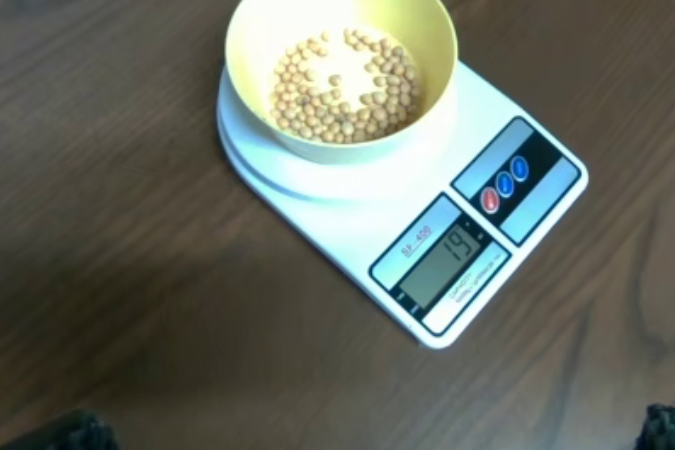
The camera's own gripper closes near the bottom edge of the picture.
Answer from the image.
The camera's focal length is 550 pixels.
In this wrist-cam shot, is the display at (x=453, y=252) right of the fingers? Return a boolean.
True
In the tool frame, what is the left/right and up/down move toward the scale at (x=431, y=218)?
Right 3.0 centimeters, down 5.1 centimeters.
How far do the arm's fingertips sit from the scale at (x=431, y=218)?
About 23.3 centimeters.
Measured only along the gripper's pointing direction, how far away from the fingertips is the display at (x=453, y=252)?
About 21.4 centimeters.
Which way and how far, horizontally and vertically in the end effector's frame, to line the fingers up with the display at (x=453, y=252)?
Right 4.2 centimeters, down 6.7 centimeters.
